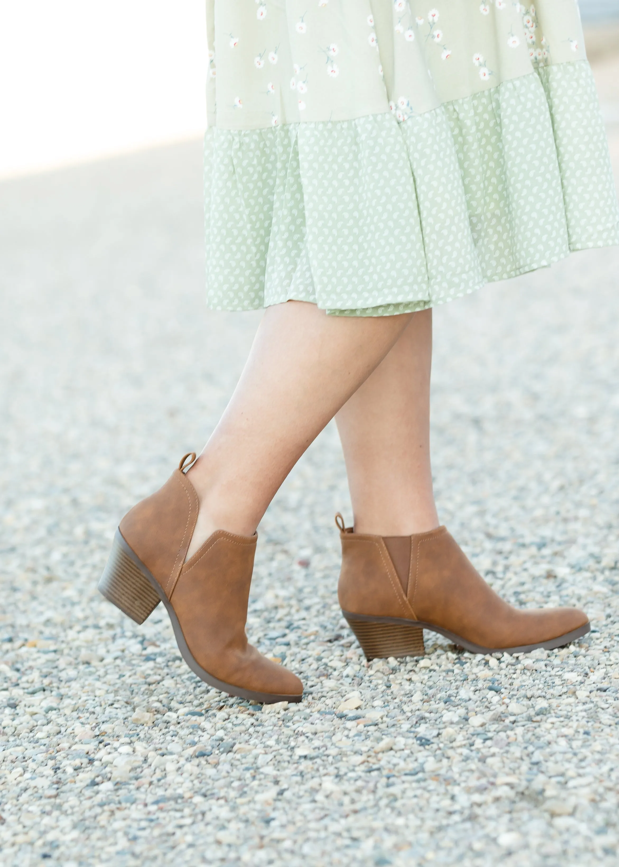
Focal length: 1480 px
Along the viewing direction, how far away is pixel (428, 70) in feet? It's 4.5 feet away.
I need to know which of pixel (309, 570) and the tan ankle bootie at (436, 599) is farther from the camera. Pixel (309, 570) is further.
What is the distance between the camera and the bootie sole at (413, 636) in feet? About 5.1 feet.
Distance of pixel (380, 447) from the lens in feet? The camera is 5.0 feet from pixel (380, 447).
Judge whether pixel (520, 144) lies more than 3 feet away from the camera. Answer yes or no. yes
